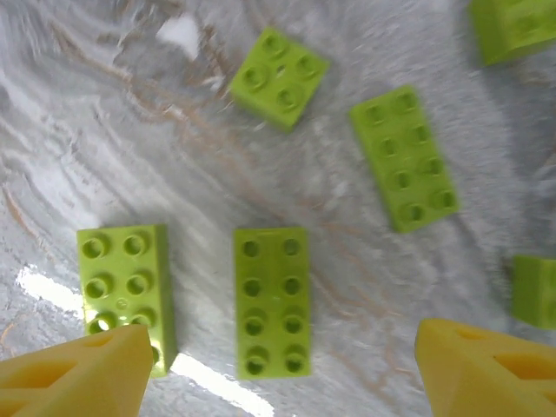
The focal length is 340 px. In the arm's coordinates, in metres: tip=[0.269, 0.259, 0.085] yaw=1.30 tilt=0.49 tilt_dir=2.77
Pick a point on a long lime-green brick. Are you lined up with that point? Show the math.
Long lime-green brick: at (272, 301)
Going straight down, the gripper lands at: (276, 299)
Gap right in the picture: about -0.002 m
Gap up in the picture: about -0.001 m
Picture right, in the arm's axes = (cos(yaw), sin(yaw)) = (cos(1.30), sin(1.30)) = (0.267, 0.964)
Picture up, in the arm's axes = (-sin(yaw), cos(yaw)) = (-0.964, 0.267)
Move = gap right * picture right + gap up * picture up = -0.002 * (0.267, 0.964) + (-0.001) * (-0.964, 0.267) = (0.000, -0.002) m
Goal = tip + move = (0.269, 0.259) + (0.000, -0.002) = (0.269, 0.257) m
Length of the move = sqrt(0.000^2 + (-0.002)^2) = 0.002 m
Lined up (within 0.02 m)? 0.002 < 0.02, so yes
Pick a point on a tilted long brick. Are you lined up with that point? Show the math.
Tilted long brick: at (405, 156)
Going straight down, the gripper lands at: (276, 299)
Gap right in the picture: about 0.060 m
Gap up in the picture: about 0.060 m
Picture right, in the arm's axes = (cos(yaw), sin(yaw)) = (cos(1.30), sin(1.30)) = (0.267, 0.964)
Picture up, in the arm's axes = (-sin(yaw), cos(yaw)) = (-0.964, 0.267)
Move = gap right * picture right + gap up * picture up = 0.060 * (0.267, 0.964) + 0.060 * (-0.964, 0.267) = (-0.042, 0.074) m
Goal = tip + move = (0.269, 0.259) + (-0.042, 0.074) = (0.227, 0.333) m
Length of the move = sqrt((-0.042)^2 + 0.074^2) = 0.085 m
Lined up (within 0.02 m)? 0.085 >= 0.02, so no
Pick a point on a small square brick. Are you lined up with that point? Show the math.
Small square brick: at (278, 78)
Going straight down, the gripper lands at: (276, 299)
Gap right in the picture: about 0.002 m
Gap up in the picture: about 0.092 m
Picture right, in the arm's axes = (cos(yaw), sin(yaw)) = (cos(1.30), sin(1.30)) = (0.267, 0.964)
Picture up, in the arm's axes = (-sin(yaw), cos(yaw)) = (-0.964, 0.267)
Move = gap right * picture right + gap up * picture up = 0.002 * (0.267, 0.964) + 0.092 * (-0.964, 0.267) = (-0.088, 0.026) m
Goal = tip + move = (0.269, 0.259) + (-0.088, 0.026) = (0.181, 0.285) m
Length of the move = sqrt((-0.088)^2 + 0.026^2) = 0.092 m
Lined up (within 0.02 m)? 0.092 >= 0.02, so no
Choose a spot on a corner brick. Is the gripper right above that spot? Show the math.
Corner brick: at (512, 26)
Going straight down, the gripper lands at: (276, 299)
Gap right in the picture: about 0.107 m
Gap up in the picture: about 0.117 m
Picture right, in the arm's axes = (cos(yaw), sin(yaw)) = (cos(1.30), sin(1.30)) = (0.267, 0.964)
Picture up, in the arm's axes = (-sin(yaw), cos(yaw)) = (-0.964, 0.267)
Move = gap right * picture right + gap up * picture up = 0.107 * (0.267, 0.964) + 0.117 * (-0.964, 0.267) = (-0.084, 0.134) m
Goal = tip + move = (0.269, 0.259) + (-0.084, 0.134) = (0.185, 0.393) m
Length of the move = sqrt((-0.084)^2 + 0.134^2) = 0.158 m
Lined up (within 0.02 m)? 0.158 >= 0.02, so no
